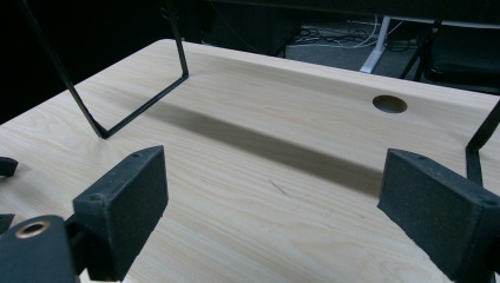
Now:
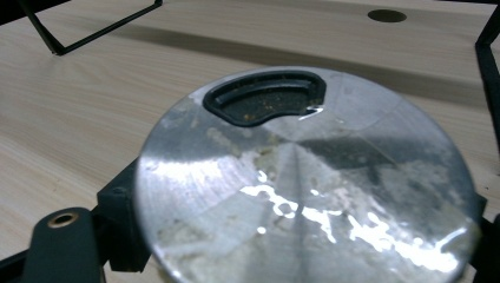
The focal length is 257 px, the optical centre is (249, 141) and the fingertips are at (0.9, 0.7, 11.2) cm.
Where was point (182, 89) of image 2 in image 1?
[210, 188]
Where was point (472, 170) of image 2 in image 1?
out of view
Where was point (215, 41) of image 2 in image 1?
[237, 130]
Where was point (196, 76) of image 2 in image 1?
[222, 173]
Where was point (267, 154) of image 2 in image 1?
out of view
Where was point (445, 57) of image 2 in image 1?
[439, 161]
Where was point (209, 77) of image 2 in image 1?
[234, 175]
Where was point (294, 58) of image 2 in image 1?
[306, 156]
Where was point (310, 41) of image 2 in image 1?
[321, 135]
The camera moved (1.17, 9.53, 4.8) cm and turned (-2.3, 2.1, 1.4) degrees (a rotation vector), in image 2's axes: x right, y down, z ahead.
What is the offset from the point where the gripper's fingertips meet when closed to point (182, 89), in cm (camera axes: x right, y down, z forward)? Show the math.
Match in image 1: (210, 188)
Lens distortion: small
Corrected for the turn = (210, 188) rotated by (2.3, -2.1, -1.4) degrees = (202, 179)
Disparity in y = 179 - 89 = 90 px
Pixels from centre = 179 - 141 = 38 px
Depth = (focal length × move down - pixels from centre × move ahead) / disparity = (257 × 9.53 - 38 × 4.8) / 90 = (2449.21 - 182.4) / 90 = 2266.81 / 90 = 25.2 cm
Right of the camera = (x - centre x) × depth / focal length = (182 - 249) × 25.2 / 257 = -6.6 cm
Down from the camera = (y - centre y) × depth / focal length = (89 - 141) × 25.2 / 257 = -5.1 cm
Offset = (right, down, depth) - fingertips = (-6.6, -5.1, 25.2) - (0.9, 0.7, 11.2) = (-7.5, -5.8, 14.0) cm
If I closed now, would that point be between the fingertips? no
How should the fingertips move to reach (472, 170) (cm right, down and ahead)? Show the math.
Match in image 1: out of view, so can't triangulate
Depth ≈ 16.6 cm
Right of the camera = (x - centre x) × depth / focal length = (472 - 249) × 16.6 / 257 = 14.4 cm
Down from the camera = (y - centre y) × depth / focal length = (170 - 141) × 16.6 / 257 = 1.9 cm
Offset = (right, down, depth) - fingertips = (14.4, 1.9, 16.6) - (0.9, 0.7, 11.2) = (13.5, 1.2, 5.4) cm
If I closed now, would that point be between the fingertips? no
